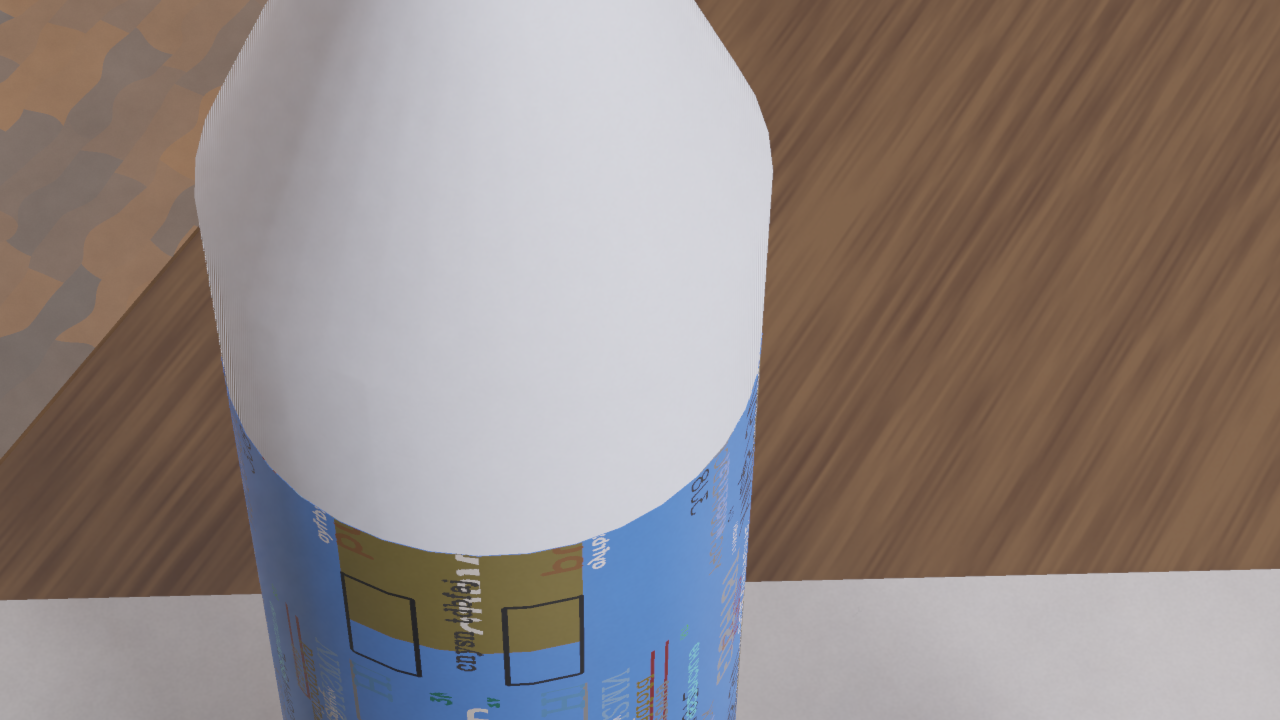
Which one is closer up, the spot at pixel (x=161, y=526) or the spot at pixel (x=297, y=576)? Answer in JSON.
Answer:
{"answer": "spot at pixel (x=297, y=576)"}
Give the depth of the spot at pixel (x=265, y=639) relative to the camera. Report lengths in m. Answer in JSON.
Answer:
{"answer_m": 0.576}
How far from the spot at pixel (x=956, y=673) is the spot at pixel (x=265, y=639) (m)? Answer in JSON.
Answer:
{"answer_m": 0.130}
how far between the spot at pixel (x=297, y=576) and the spot at pixel (x=222, y=435)
Report lengths in m. Answer in JSON.
Answer:
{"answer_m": 0.171}
Camera distance of the spot at pixel (x=956, y=673) (m)? Answer in JSON.
Answer:
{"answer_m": 0.573}
Could you estimate how far the spot at pixel (x=222, y=435) is from the camera (m)? Answer in JSON.
Answer:
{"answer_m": 0.604}
